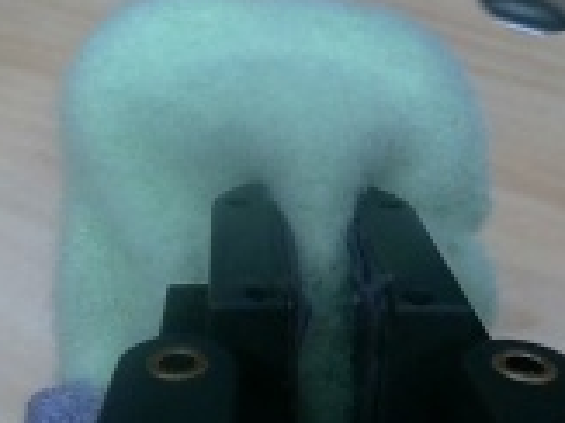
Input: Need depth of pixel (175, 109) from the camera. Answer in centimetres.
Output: That's 10.0 cm.
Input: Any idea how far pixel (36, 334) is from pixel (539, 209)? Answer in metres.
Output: 0.185 m
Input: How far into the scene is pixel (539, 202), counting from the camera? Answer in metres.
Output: About 0.287 m.
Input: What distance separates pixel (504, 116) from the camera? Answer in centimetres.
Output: Looks like 31.0 cm.
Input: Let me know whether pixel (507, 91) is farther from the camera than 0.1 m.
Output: yes
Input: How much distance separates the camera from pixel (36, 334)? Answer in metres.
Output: Approximately 0.244 m.
